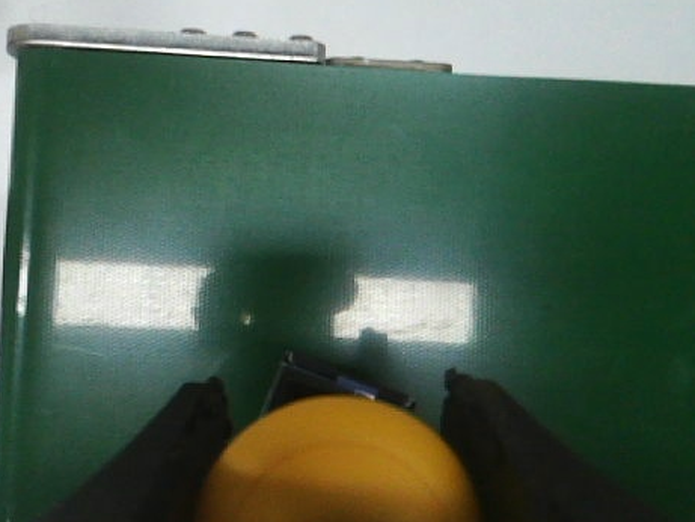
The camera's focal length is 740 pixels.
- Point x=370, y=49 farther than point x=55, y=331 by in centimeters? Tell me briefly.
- 7.9 cm, approximately.
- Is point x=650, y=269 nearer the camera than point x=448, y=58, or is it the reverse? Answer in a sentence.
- The nearer one is point x=650, y=269.
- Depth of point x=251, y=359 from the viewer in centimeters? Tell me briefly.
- Somewhere near 18.4 cm.
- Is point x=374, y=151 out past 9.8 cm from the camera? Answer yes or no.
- yes
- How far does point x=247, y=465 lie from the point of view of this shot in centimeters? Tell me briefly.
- 10.3 cm from the camera.
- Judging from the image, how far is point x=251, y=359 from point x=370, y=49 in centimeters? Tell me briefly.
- About 12.9 cm apart.
